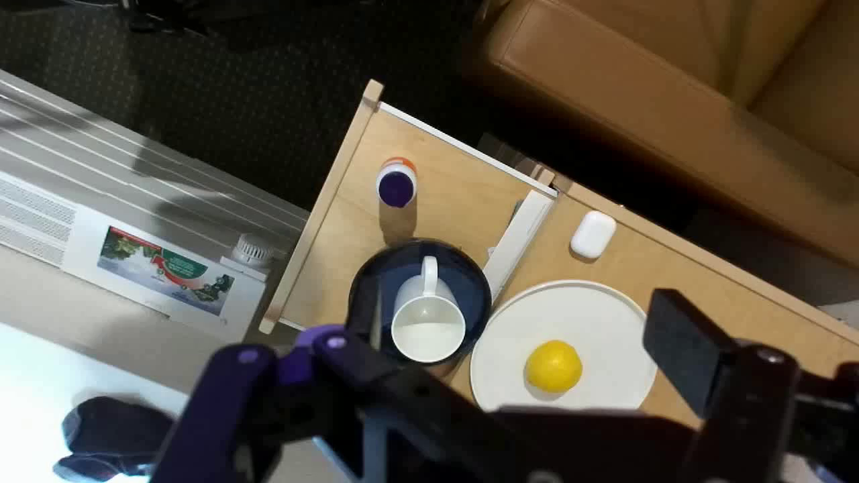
I need the 3D location of the handle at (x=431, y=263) in the camera's coordinate frame (x right, y down, z forward). What is it in cm? -> (0.3, 2.5, 63.4)
Please provide the camera-relative position of the white mug as an (x, y, z) triple in cm, using the convention x right, y down, z forward. -> (-0.2, 10.6, 63.8)
